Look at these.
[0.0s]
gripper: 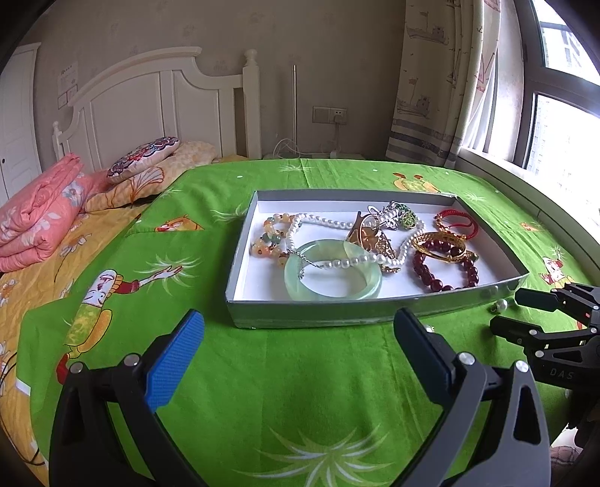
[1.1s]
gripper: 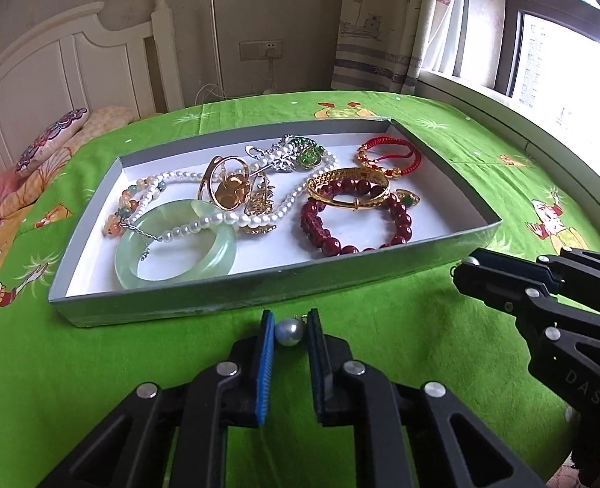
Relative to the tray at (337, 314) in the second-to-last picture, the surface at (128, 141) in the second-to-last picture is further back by 80.3 cm.
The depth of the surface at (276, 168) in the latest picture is 21.9 cm.
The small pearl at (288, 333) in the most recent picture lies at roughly 11.9 cm from the camera.
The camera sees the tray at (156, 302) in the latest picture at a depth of 11.4 cm.
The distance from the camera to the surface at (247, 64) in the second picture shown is 90.5 cm.
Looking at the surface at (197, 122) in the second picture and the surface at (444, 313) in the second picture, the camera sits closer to the surface at (444, 313) in the second picture.
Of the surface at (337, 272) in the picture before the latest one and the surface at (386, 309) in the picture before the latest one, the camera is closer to the surface at (386, 309) in the picture before the latest one.
